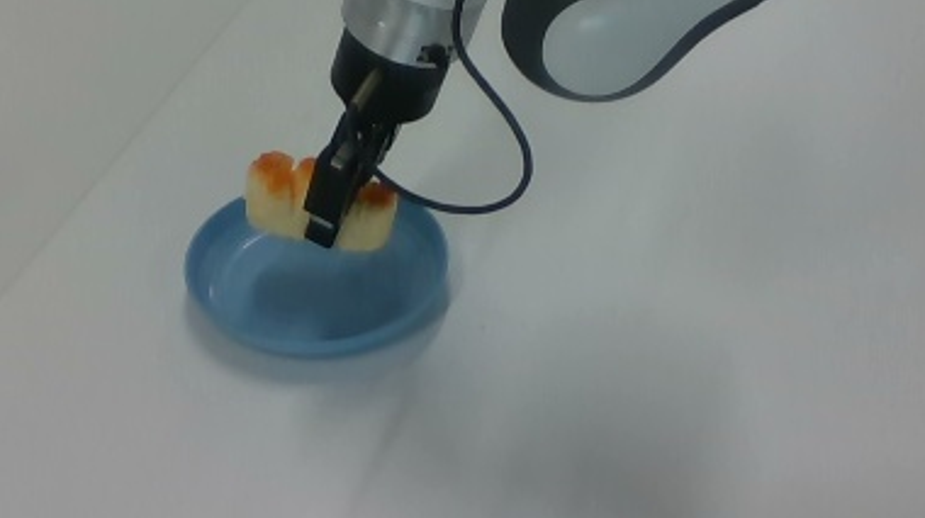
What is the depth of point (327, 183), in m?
0.976
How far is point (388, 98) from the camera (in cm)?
95.7
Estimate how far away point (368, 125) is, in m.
0.973
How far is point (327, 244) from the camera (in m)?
1.049
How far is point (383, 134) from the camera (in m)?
1.000
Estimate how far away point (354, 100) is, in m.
0.967
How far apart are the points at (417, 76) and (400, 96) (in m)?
0.018
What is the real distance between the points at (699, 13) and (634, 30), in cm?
3.8
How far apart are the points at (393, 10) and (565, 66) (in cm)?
13.6
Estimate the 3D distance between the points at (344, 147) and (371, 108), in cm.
3.3
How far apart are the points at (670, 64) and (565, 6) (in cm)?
7.3
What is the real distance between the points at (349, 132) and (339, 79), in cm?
3.8
